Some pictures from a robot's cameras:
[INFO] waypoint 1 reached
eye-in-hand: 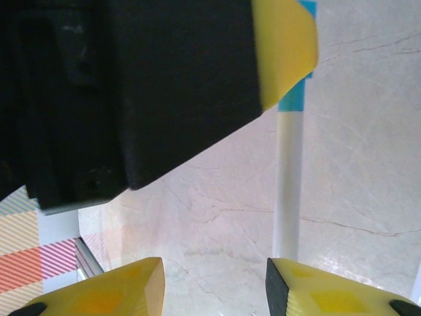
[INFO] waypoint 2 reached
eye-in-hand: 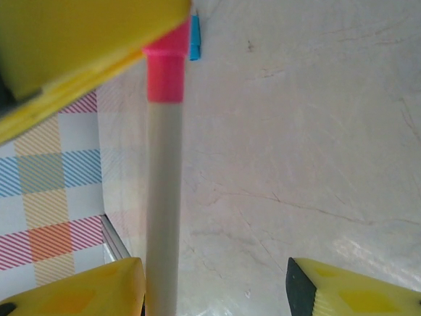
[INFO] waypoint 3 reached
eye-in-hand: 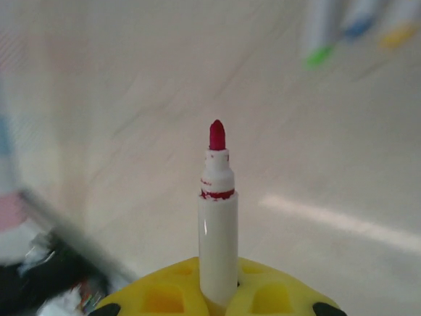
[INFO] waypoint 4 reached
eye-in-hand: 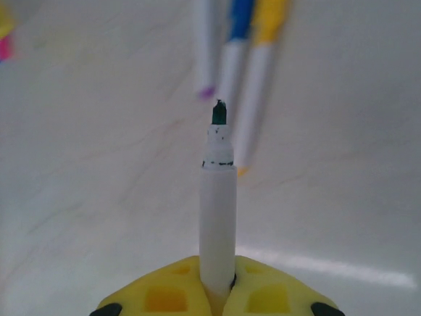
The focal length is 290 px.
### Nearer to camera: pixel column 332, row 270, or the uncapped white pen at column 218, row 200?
the uncapped white pen at column 218, row 200

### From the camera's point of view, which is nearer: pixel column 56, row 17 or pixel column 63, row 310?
pixel column 56, row 17

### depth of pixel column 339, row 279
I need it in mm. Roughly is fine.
152mm

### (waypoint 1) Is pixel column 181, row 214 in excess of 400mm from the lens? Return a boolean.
false

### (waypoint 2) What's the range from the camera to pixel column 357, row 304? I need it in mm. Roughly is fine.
69mm

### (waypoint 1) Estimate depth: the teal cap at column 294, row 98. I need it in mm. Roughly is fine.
94mm

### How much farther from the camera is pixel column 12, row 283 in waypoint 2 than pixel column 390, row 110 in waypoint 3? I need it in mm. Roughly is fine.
520mm

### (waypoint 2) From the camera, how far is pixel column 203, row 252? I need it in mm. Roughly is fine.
282mm

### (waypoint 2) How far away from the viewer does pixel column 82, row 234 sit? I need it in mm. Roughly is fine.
715mm

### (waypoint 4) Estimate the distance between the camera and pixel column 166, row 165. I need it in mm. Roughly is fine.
195mm

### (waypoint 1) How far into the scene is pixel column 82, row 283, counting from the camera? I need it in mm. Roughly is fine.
71mm

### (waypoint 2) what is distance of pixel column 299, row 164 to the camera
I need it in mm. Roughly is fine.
169mm

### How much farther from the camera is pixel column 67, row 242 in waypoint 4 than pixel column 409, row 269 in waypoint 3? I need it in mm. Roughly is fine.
132mm

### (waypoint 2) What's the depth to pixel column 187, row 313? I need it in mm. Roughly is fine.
332mm

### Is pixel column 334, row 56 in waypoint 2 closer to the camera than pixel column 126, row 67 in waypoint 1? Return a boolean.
false

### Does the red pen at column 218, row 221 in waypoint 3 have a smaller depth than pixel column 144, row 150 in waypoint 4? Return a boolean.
true

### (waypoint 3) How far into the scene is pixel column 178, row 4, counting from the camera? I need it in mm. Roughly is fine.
202mm

